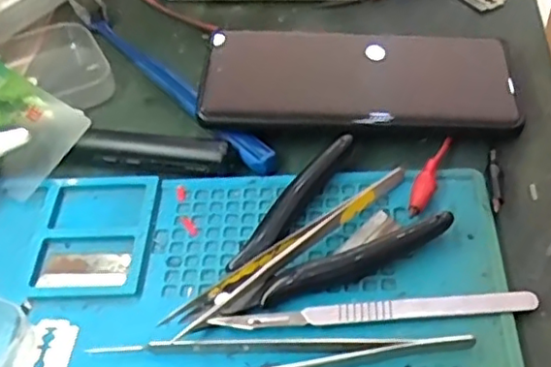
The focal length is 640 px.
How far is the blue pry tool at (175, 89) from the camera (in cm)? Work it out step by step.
Edges: (91, 24), (275, 171)
Actual size parallel to the image plane ~ 13.0 cm
Apparent size = sqrt((275 - 91)**2 + (171 - 24)**2) = 236 px
Distance from the camera = focal length * actual size / apparent size = 640 * 13.0 / 236 = 35.3 cm
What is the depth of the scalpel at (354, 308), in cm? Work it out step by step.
Edges: (213, 323), (537, 300)
Actual size parallel to the image plane ~ 13.6 cm
Apparent size = sqrt((537 - 213)**2 + (323 - 300)**2) = 325 px
Distance from the camera = focal length * actual size / apparent size = 640 * 13.6 / 325 = 26.8 cm
